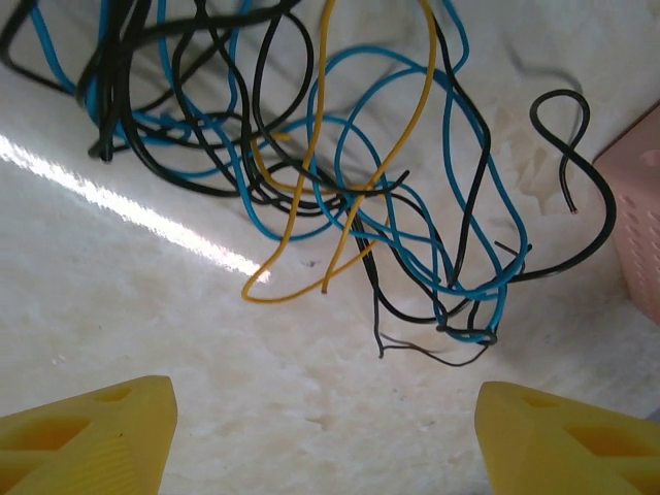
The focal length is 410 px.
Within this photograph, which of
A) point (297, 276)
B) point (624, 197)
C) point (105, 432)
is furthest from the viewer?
point (624, 197)

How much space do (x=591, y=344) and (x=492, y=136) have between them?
27.1 cm

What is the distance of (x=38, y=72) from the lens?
105 millimetres

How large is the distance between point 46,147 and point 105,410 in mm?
82

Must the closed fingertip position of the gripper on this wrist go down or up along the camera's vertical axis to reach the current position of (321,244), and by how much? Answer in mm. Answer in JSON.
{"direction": "up", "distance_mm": 37}

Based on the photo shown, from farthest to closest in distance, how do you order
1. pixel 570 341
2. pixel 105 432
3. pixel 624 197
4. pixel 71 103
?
pixel 570 341 > pixel 624 197 > pixel 71 103 > pixel 105 432

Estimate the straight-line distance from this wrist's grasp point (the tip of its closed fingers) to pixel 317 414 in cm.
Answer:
17.0

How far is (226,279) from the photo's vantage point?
16.6 centimetres

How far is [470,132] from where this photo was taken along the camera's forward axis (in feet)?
0.553

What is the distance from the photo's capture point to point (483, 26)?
0.469 ft

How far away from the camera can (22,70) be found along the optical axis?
10.3 centimetres

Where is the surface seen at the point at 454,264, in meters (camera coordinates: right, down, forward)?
(0.068, 0.007, 0.211)

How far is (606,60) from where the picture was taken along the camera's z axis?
0.172 m

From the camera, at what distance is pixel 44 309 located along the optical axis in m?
0.144

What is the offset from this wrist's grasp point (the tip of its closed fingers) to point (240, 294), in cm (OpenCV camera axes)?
(-3.6, -1.6, 7.9)

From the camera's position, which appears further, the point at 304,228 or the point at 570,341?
the point at 570,341

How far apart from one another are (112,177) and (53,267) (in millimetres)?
39

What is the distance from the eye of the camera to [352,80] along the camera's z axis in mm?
137

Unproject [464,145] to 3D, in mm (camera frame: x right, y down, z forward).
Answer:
(60, -44, 171)

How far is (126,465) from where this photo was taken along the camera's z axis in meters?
0.074

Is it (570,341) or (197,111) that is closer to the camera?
(197,111)

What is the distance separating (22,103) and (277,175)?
0.077 m

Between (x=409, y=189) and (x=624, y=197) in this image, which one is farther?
(x=624, y=197)

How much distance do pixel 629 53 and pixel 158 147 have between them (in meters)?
0.198

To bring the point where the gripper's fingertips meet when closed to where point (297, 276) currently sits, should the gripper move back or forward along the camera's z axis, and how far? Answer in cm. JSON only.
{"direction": "forward", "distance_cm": 8.5}

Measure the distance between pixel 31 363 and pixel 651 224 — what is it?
28.4cm

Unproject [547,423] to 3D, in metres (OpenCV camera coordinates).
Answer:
(0.039, 0.030, 0.071)
